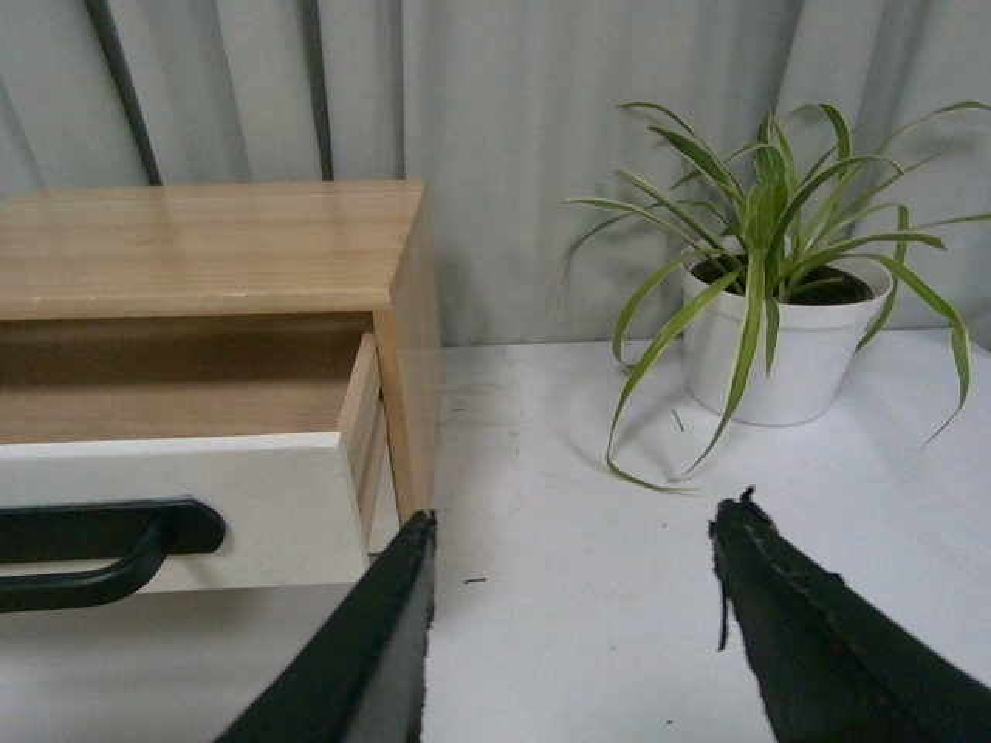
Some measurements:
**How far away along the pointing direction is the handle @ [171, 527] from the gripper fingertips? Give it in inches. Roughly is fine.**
Around 4 in forward.

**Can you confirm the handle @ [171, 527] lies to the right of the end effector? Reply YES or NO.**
NO

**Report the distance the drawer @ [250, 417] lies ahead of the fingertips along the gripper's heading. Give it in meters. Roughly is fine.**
Around 0.23 m to go.

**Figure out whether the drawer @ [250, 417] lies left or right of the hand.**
It's left for the drawer @ [250, 417].

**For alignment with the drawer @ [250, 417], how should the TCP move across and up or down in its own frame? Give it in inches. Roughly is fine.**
You'd move 6 in left and 5 in down.

